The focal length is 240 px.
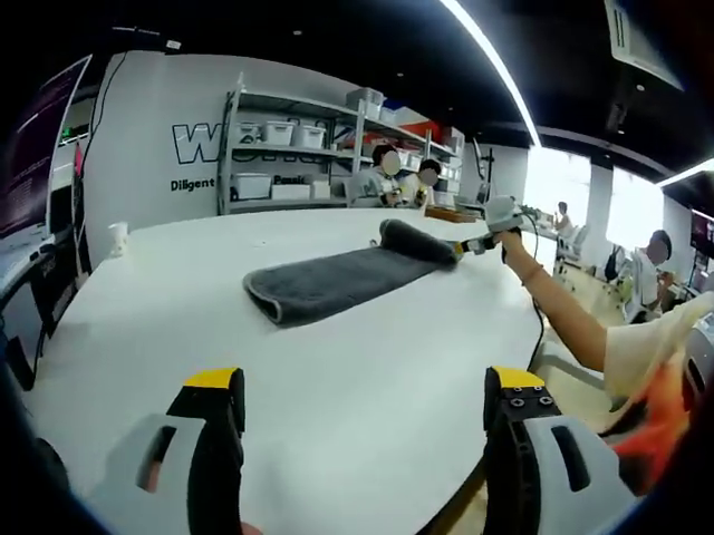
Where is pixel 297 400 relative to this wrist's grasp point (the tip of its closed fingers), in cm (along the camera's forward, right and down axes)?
(3.8, -4.8, 5.5)

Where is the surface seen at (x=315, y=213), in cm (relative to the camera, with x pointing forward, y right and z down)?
(113.4, -22.8, -26.8)

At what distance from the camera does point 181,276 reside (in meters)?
0.335

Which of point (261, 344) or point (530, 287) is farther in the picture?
point (530, 287)

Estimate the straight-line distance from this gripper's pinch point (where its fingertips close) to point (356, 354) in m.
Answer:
0.108

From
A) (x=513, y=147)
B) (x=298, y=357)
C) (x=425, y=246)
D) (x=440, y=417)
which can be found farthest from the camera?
(x=513, y=147)

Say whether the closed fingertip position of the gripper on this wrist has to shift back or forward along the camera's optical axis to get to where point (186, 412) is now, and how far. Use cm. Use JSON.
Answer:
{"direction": "back", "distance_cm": 6.7}

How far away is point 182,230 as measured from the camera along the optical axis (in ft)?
2.188

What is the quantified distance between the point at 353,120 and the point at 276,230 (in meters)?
2.715

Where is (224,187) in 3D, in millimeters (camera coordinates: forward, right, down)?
(1765, -1210, -708)

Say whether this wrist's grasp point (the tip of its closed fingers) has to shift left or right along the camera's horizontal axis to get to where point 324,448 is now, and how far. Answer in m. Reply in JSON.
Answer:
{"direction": "left", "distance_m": 0.023}

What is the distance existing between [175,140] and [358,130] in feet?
6.833

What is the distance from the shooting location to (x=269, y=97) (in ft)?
5.709

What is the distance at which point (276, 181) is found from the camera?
2.627 m

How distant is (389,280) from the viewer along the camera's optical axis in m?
0.395

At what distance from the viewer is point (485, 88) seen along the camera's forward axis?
263.3cm

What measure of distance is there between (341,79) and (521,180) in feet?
15.874

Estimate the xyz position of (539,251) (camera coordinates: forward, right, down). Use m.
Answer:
(0.885, 0.838, -0.077)

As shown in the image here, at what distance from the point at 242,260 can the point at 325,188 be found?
2487mm

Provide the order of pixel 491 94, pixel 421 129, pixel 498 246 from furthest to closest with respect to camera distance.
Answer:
pixel 421 129 → pixel 491 94 → pixel 498 246

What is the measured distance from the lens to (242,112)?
1977 millimetres

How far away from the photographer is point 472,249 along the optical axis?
1.636 ft

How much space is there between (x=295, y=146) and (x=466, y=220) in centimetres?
172.5

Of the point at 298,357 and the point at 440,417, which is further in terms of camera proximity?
the point at 298,357

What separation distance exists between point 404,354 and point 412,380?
3.8 cm

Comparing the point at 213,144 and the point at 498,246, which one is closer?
the point at 498,246

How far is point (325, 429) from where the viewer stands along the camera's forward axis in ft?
0.458
